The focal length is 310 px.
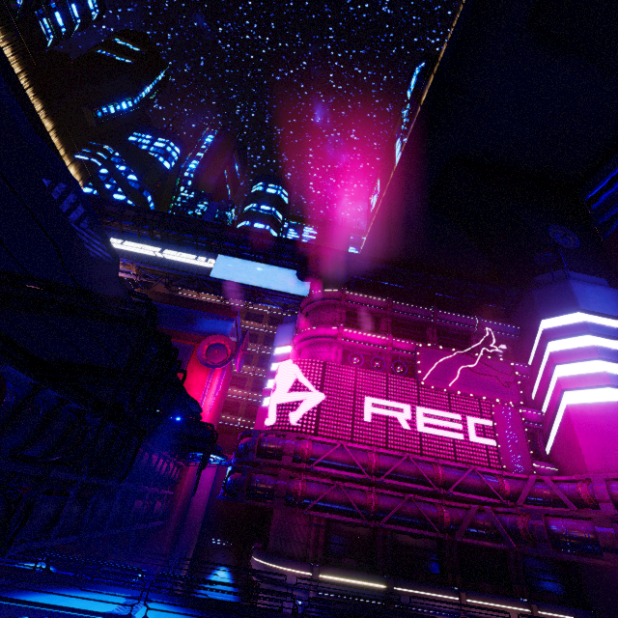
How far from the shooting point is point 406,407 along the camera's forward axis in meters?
26.4

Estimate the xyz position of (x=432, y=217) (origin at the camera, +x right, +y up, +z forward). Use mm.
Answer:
(24081, 17848, 60438)

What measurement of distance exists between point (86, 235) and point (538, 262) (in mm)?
42236

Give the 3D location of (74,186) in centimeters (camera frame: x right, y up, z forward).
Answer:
(-262, 137, 345)

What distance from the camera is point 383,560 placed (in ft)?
71.8

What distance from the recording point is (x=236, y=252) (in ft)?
140

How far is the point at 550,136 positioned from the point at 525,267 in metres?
20.1

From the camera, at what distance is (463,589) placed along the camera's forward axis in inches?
828

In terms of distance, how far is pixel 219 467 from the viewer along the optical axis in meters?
35.1

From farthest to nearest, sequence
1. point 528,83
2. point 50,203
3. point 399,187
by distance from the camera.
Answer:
point 399,187 → point 528,83 → point 50,203

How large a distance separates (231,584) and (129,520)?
13285 mm

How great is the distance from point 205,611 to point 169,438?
756 cm

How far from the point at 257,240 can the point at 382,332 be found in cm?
2079

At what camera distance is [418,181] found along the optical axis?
2181 inches

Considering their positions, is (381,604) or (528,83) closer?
(381,604)

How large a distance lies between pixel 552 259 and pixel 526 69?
26.2 metres

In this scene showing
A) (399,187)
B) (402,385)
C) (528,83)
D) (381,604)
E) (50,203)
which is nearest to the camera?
(50,203)

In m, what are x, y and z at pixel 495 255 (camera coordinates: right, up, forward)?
(29.84, 8.56, 49.34)

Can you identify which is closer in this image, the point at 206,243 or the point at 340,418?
the point at 340,418

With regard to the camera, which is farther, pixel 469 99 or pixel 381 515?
pixel 469 99

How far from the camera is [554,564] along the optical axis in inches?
931

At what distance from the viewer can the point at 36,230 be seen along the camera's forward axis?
13.9ft

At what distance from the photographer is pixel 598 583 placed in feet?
70.9
